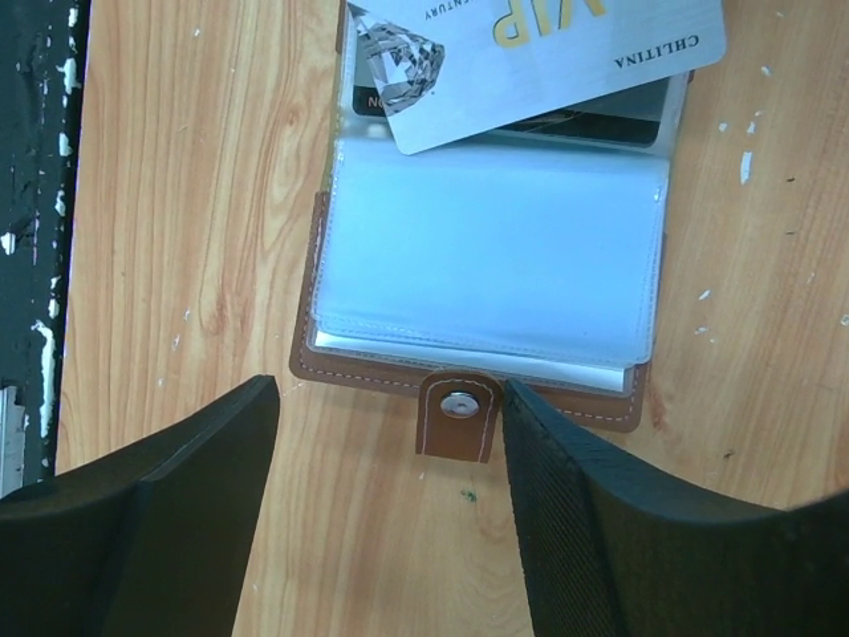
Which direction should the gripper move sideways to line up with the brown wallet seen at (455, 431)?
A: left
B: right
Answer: B
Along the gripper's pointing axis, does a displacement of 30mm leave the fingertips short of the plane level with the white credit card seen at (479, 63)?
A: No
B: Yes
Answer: B
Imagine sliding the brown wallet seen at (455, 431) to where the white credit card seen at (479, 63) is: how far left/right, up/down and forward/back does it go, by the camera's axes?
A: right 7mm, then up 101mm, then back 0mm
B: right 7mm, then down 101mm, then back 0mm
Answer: A
